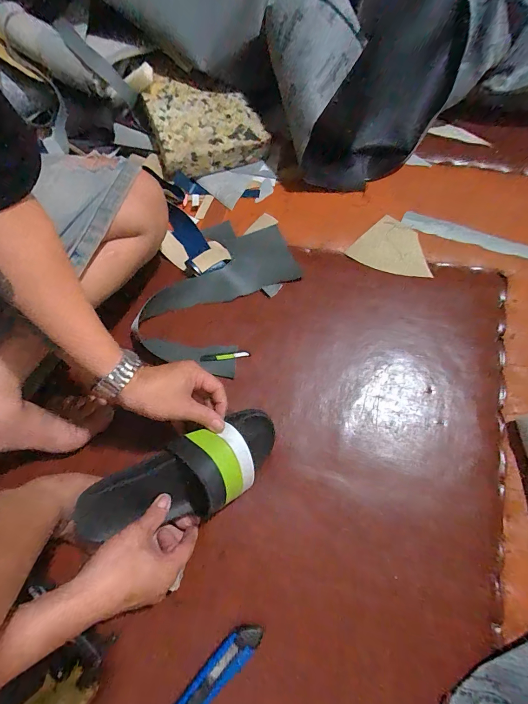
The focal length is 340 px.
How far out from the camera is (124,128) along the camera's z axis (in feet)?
2.150

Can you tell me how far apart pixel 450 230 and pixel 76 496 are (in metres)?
0.710

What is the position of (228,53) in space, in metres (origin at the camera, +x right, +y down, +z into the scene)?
(-0.077, -0.643, 0.724)

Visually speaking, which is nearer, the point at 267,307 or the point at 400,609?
the point at 400,609

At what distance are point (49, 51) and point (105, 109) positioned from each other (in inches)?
4.42

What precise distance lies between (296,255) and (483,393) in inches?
14.59

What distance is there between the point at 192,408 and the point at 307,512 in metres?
0.213

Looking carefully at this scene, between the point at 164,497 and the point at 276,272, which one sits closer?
the point at 164,497

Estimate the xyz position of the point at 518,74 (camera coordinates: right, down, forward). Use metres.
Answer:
(0.475, -0.518, 0.628)

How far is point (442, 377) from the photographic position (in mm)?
510

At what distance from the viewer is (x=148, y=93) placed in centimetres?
63.7

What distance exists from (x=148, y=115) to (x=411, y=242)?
53.9 centimetres

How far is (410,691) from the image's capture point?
379 mm

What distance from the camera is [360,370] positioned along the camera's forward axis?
519 mm

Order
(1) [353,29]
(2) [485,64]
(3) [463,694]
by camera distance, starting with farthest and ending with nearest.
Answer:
(2) [485,64]
(1) [353,29]
(3) [463,694]

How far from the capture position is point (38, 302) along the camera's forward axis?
314 mm

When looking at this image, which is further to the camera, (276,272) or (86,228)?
(276,272)

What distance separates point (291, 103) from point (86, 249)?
0.462 meters

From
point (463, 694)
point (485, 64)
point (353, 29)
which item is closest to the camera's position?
point (463, 694)

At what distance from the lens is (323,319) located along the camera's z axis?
0.556 m

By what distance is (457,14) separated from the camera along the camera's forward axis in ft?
1.914

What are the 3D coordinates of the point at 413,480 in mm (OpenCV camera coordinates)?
(205, 176, 461)

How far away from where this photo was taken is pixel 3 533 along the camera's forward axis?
0.855ft
